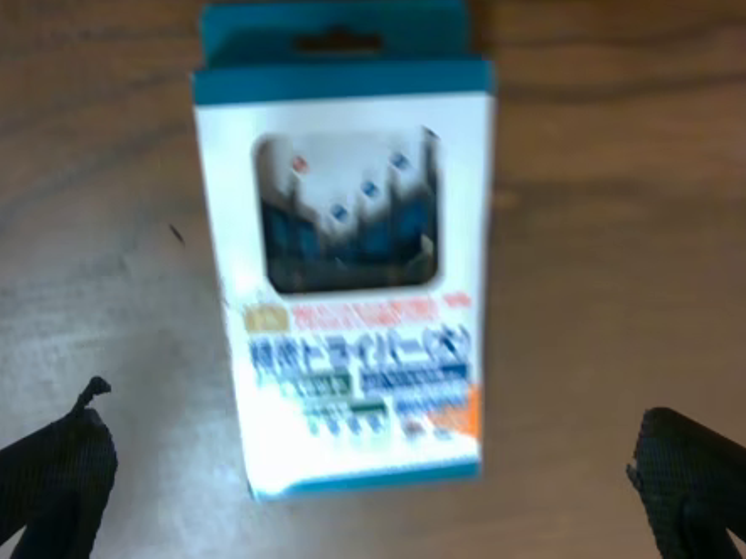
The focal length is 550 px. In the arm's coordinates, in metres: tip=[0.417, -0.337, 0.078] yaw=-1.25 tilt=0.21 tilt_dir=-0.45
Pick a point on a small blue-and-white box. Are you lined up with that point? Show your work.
Small blue-and-white box: at (351, 238)
Where the gripper would land: (335, 312)
Error right in the image ≈ 0.005 m
Error up in the image ≈ 0.022 m
Image right, in the arm's axes = (cos(yaw), sin(yaw)) = (cos(-1.25), sin(-1.25)) = (0.315, -0.949)
Image up, in the arm's axes = (-sin(yaw), cos(yaw)) = (0.949, 0.315)
Move = error right × image right + error up × image up = 0.005 × (0.315, -0.949) + 0.022 × (0.949, 0.315) = (0.022, 0.002) m
New position = tip + move = (0.417, -0.337) + (0.022, 0.002) = (0.439, -0.335) m
Distance to move = √(0.022² + 0.002²) = 0.022 m
Lined up (within 0.02 m)? 0.022 ≥ 0.02, so no
